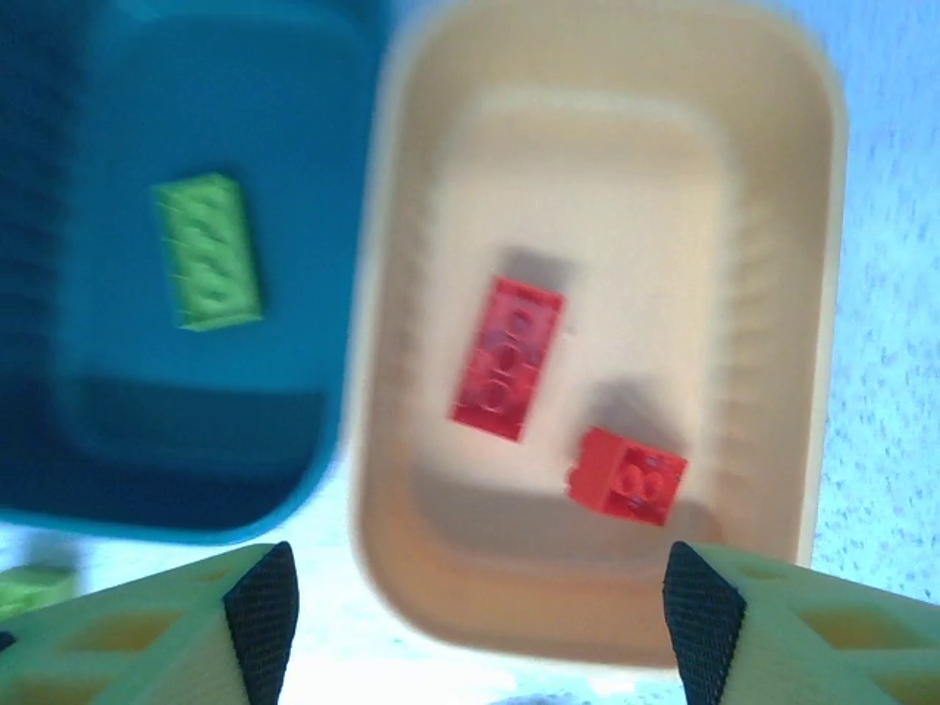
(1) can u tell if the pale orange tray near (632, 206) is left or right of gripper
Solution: right
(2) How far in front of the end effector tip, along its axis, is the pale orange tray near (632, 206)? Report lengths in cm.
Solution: 19.8 centimetres
